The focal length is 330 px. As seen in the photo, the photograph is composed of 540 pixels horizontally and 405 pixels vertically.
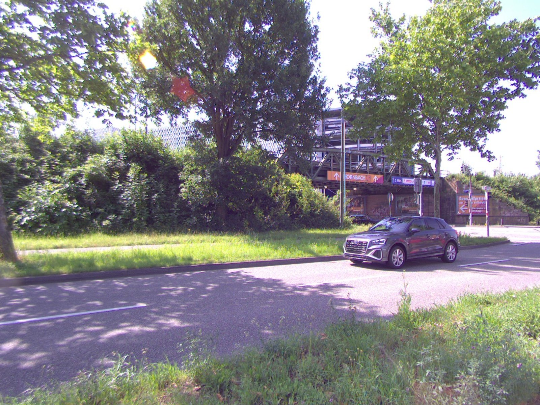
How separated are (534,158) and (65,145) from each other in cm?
6500

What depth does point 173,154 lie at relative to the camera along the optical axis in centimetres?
2527

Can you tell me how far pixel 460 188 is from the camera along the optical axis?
4674cm

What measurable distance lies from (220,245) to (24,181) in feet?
51.9

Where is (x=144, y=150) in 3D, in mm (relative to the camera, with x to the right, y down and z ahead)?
(-8789, -3531, 23523)

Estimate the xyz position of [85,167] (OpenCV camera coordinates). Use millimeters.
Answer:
(-11981, -2183, 21850)

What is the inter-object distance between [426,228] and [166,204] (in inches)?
658

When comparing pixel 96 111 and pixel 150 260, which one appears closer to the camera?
pixel 150 260

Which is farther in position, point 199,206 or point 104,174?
point 199,206

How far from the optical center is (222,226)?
21977 millimetres

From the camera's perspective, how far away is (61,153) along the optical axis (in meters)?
22.8

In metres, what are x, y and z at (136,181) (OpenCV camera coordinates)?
(-8.47, -1.30, 21.37)

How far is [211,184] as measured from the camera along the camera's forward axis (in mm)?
20957

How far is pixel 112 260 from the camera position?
881 centimetres

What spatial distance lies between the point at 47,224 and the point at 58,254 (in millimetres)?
9396

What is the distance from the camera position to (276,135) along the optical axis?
73.5ft

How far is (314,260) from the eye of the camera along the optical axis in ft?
35.2

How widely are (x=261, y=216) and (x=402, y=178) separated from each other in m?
27.2

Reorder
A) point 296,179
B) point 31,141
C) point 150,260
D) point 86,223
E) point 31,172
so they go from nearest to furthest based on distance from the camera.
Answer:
point 150,260
point 86,223
point 31,172
point 31,141
point 296,179

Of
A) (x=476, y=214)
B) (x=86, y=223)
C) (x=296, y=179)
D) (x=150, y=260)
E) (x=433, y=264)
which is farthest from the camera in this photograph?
(x=476, y=214)

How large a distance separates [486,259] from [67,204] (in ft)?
66.5

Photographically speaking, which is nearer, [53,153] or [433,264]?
[433,264]

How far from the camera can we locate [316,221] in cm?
2579
